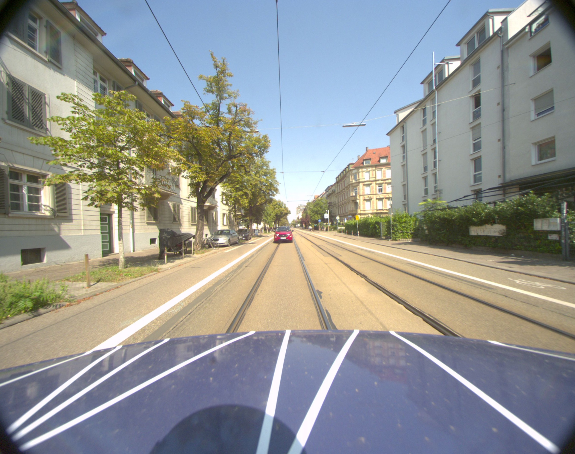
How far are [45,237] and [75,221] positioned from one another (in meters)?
1.32

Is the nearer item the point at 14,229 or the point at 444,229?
the point at 14,229

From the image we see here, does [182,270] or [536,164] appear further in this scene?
[536,164]

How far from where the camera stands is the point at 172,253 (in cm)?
1063

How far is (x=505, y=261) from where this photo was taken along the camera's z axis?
8.69 meters

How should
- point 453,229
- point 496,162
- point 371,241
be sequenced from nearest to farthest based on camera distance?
point 453,229 → point 496,162 → point 371,241

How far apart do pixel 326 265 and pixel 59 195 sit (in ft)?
38.9

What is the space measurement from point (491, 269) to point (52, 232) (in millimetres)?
17701

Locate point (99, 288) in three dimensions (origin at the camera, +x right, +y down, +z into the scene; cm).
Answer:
(-557, 173, 593)

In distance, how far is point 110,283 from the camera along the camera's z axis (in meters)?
6.13

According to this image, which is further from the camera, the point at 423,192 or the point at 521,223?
the point at 423,192

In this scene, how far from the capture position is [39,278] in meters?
7.03

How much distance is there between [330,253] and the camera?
12503 millimetres

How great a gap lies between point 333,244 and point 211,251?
1007 centimetres

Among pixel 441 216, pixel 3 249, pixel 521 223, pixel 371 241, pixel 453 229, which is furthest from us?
pixel 371 241

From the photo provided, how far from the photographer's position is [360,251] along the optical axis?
42.2 feet

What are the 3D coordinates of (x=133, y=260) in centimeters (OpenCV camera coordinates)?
(-801, 163, 1044)

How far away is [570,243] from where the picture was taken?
739 centimetres

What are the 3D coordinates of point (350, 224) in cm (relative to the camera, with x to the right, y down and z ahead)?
(1007, -81, 3292)

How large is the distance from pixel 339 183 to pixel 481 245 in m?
55.1

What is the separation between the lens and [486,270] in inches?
304

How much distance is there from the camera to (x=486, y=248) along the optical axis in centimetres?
1035

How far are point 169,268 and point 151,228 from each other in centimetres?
800
